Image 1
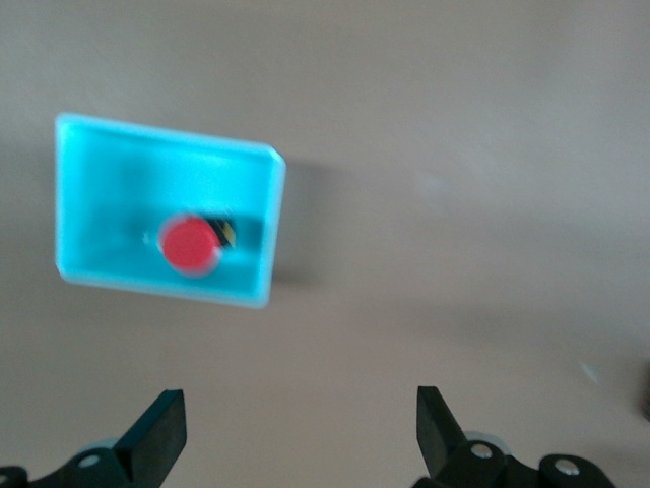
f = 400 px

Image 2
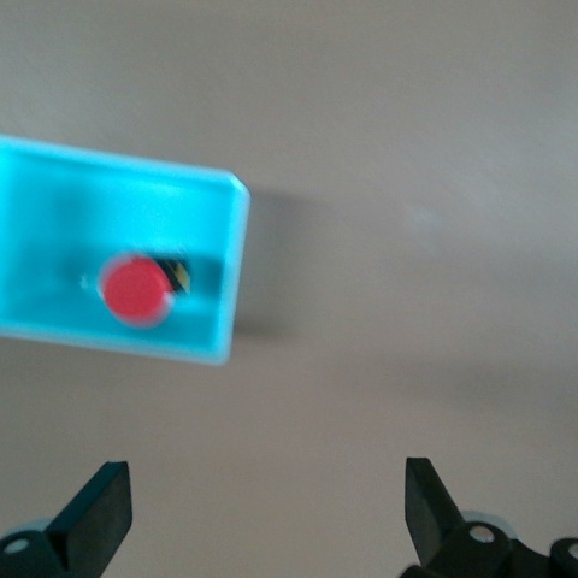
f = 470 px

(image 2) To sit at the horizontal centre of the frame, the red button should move right.
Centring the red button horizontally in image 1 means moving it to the right.
